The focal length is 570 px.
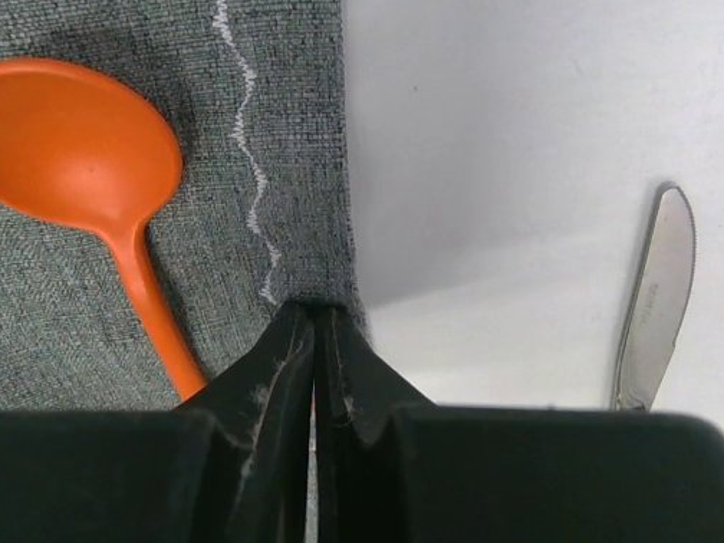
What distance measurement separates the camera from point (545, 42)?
4.42 inches

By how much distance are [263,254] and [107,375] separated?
0.059 m

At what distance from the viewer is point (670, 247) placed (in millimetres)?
151

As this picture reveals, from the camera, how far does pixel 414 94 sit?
0.378 ft

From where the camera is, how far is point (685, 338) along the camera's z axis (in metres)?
0.175

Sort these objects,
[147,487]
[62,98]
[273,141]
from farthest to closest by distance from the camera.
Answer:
[273,141], [62,98], [147,487]

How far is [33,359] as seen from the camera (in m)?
0.144

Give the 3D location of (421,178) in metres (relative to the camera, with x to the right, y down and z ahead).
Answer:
(0.013, -0.021, 0.128)

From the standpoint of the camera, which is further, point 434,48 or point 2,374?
point 2,374

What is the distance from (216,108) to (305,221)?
33 millimetres

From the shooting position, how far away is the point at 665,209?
0.143 m

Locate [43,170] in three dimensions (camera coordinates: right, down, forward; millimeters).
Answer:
(-64, -20, 109)

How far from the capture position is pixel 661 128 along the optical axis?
128mm

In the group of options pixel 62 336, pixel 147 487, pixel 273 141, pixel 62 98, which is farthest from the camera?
pixel 62 336

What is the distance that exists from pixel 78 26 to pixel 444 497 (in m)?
0.105

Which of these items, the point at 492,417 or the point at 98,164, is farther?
the point at 98,164

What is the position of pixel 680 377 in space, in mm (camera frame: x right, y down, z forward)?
(101, 33, 187)

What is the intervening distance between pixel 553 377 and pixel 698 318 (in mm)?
44

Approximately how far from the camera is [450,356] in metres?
0.166

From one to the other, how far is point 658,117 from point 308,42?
0.079 metres

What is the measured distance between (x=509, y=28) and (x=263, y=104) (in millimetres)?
51

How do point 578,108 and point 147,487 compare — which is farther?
point 578,108

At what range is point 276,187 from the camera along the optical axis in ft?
0.403
